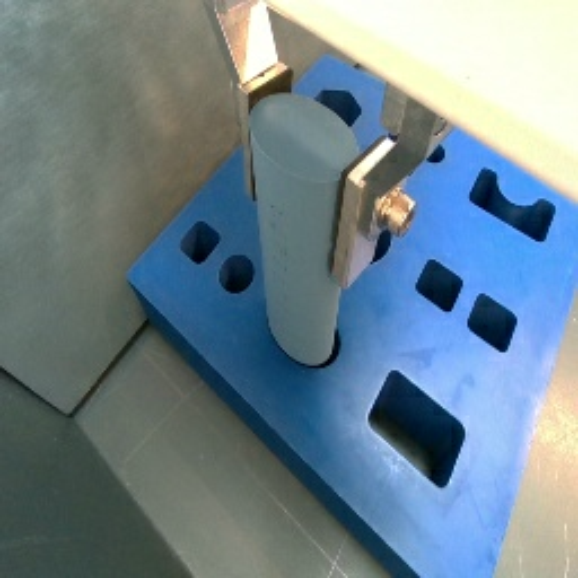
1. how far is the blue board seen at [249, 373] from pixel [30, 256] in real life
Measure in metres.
0.152
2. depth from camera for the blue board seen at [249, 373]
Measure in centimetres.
19.5
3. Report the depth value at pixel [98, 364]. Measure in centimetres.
24.4
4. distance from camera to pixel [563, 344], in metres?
0.249
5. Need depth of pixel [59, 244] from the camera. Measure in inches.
9.1
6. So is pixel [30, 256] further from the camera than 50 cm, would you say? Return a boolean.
False
